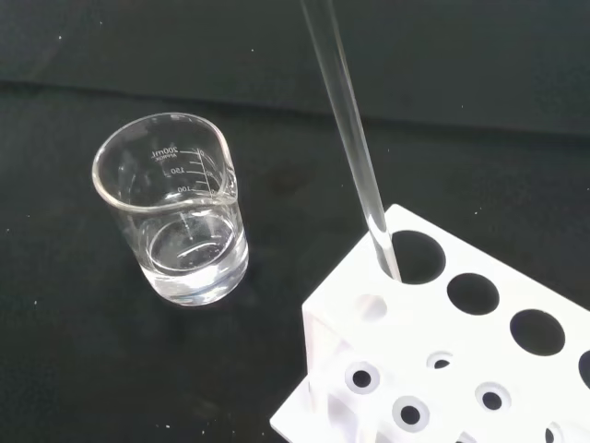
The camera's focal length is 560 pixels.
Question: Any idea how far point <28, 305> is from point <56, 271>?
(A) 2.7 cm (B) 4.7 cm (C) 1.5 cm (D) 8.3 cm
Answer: (A) 2.7 cm

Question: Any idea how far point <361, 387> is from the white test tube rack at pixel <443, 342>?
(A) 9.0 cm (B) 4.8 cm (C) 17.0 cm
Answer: (A) 9.0 cm

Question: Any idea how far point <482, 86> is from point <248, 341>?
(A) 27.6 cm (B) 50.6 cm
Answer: (A) 27.6 cm

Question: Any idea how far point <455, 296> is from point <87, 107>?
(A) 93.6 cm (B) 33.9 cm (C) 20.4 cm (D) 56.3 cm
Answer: (B) 33.9 cm

